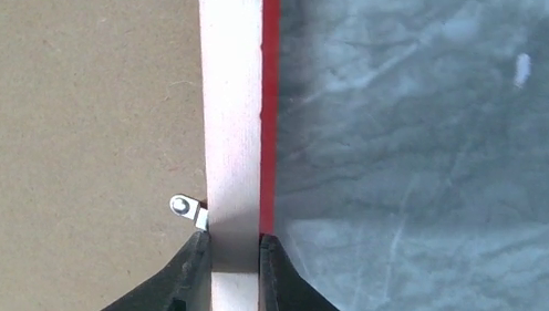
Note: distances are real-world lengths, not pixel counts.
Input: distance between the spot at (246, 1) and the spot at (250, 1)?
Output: 1 mm
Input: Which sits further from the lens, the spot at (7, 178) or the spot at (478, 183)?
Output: the spot at (7, 178)
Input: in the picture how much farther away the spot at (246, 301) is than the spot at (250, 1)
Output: 32 mm
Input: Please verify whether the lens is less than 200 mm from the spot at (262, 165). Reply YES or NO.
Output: YES
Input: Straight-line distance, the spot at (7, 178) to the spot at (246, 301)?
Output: 106 mm
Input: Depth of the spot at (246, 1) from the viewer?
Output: 123 mm
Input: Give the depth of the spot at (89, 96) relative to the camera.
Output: 165 mm
